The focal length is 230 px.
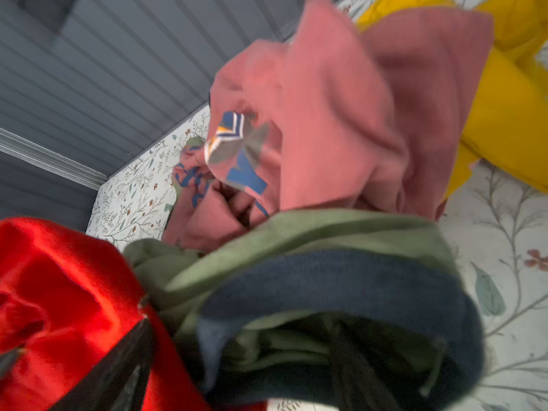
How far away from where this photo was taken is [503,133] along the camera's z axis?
17.2cm

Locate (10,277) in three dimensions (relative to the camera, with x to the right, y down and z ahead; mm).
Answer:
(-110, 29, 82)

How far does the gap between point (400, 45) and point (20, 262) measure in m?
0.199

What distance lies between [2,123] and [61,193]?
9.17 inches

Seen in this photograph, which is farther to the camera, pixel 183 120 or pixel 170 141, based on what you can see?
pixel 183 120

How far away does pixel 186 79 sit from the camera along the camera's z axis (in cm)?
50.7

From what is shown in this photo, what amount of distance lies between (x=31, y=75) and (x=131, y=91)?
215 mm

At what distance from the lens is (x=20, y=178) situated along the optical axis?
59.4cm

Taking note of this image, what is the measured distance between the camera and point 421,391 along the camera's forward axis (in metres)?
0.080

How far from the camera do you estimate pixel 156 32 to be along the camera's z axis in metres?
0.415

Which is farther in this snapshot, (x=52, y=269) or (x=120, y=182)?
(x=120, y=182)

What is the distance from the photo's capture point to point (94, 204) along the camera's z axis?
28.48 inches

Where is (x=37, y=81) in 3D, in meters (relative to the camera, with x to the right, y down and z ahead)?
(-0.551, -0.272, 0.459)

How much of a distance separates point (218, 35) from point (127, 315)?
50.0 centimetres

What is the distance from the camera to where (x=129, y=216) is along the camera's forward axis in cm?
54.9

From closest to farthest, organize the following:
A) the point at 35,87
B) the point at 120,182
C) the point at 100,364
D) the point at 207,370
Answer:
the point at 100,364, the point at 207,370, the point at 35,87, the point at 120,182

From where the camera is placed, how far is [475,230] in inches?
8.14
